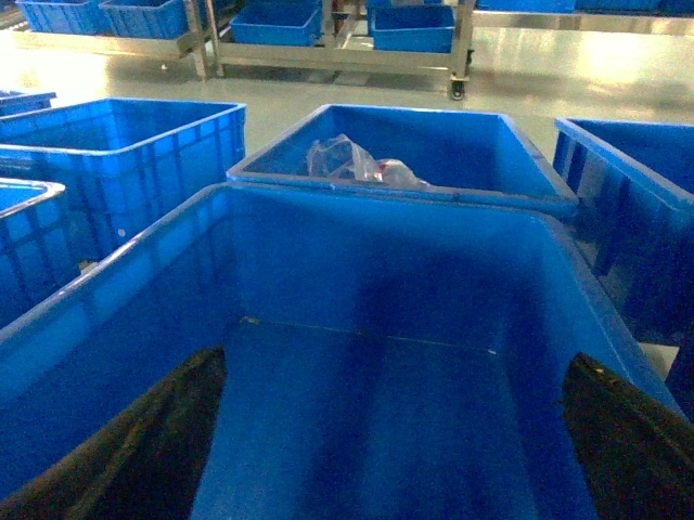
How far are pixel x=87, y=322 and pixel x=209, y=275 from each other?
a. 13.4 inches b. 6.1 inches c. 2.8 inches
b.
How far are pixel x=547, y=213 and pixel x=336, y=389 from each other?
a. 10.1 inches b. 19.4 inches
a.
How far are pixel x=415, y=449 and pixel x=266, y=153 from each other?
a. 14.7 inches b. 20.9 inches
a.
